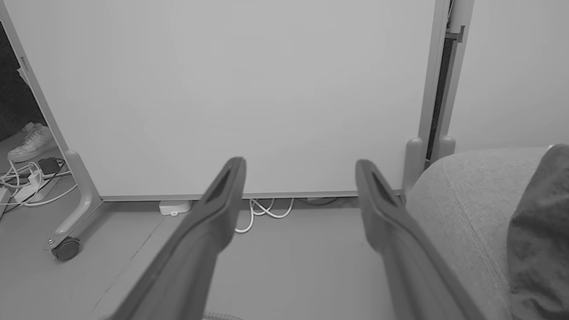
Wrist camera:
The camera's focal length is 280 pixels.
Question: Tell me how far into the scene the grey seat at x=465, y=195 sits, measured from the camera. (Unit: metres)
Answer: 0.340 m

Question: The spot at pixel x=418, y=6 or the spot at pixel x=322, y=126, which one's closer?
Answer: the spot at pixel x=418, y=6

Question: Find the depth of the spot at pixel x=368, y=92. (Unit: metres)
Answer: 0.640 m

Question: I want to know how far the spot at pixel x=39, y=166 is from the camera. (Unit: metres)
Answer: 1.160 m

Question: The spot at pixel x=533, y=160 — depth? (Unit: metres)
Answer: 0.358 m

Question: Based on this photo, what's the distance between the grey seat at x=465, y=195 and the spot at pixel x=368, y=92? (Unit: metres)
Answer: 0.364 m

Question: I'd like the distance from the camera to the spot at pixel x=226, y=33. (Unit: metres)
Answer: 0.612 m

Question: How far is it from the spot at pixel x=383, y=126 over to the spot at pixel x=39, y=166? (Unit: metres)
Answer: 1.330 m

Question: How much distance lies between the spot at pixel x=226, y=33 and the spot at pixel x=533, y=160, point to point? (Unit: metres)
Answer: 0.604 m

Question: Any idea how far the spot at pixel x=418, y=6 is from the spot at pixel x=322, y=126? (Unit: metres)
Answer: 0.330 m

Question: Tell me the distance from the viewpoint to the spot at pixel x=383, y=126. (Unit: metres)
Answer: 0.679 m

